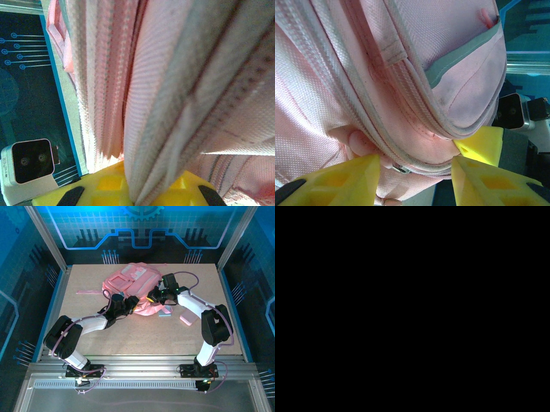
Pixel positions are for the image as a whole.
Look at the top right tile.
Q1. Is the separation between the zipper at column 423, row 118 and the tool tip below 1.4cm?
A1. No.

